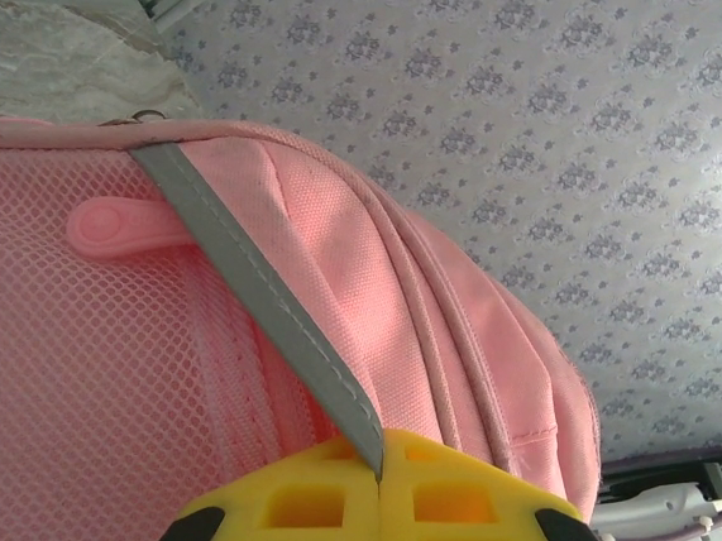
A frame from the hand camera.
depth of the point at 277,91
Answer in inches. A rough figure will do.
about 29 inches
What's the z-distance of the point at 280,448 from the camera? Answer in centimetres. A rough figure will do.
about 10 centimetres
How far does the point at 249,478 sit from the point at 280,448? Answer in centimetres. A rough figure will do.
about 3 centimetres
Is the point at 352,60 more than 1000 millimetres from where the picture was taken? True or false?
false
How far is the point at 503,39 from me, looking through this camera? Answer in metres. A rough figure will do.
about 0.64 metres
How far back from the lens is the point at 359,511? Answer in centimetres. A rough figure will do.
about 6 centimetres
